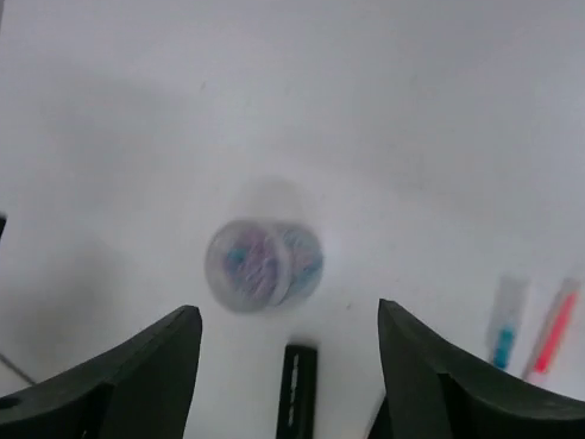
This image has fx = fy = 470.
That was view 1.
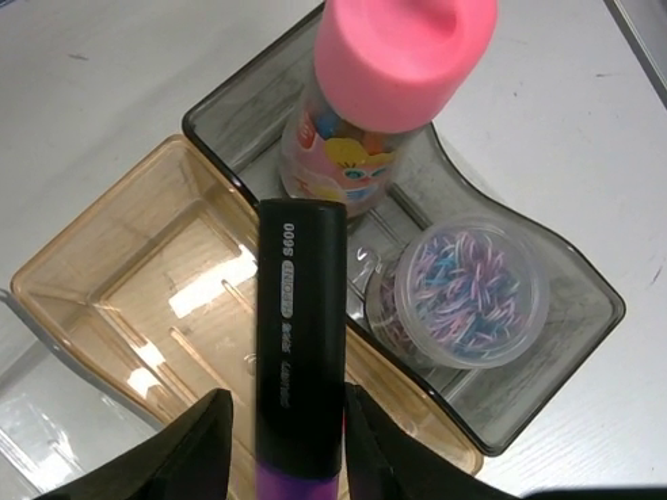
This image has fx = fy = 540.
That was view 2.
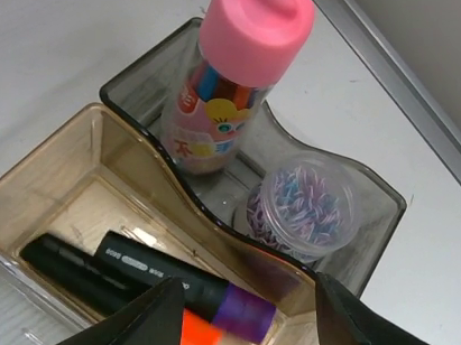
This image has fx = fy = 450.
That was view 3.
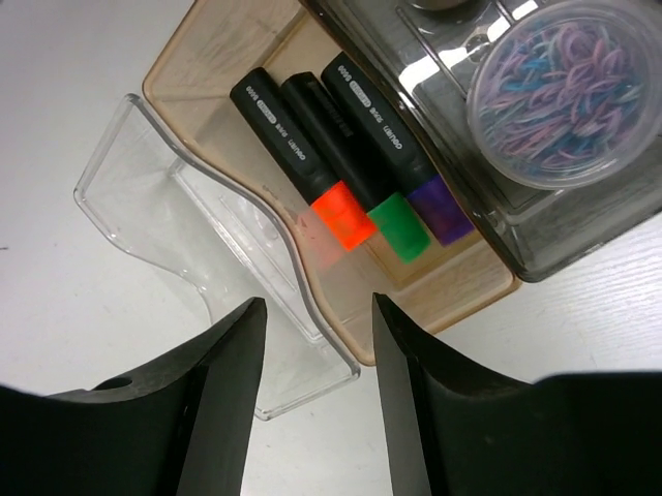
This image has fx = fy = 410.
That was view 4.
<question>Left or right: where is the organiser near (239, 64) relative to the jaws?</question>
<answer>left</answer>
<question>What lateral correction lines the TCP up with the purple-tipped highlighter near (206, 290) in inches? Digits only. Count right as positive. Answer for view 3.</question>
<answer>-1.1</answer>
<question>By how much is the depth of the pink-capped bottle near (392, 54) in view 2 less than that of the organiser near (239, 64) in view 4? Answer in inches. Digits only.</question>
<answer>3.3</answer>
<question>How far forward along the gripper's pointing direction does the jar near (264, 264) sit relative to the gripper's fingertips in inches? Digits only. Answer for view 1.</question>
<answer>3.7</answer>
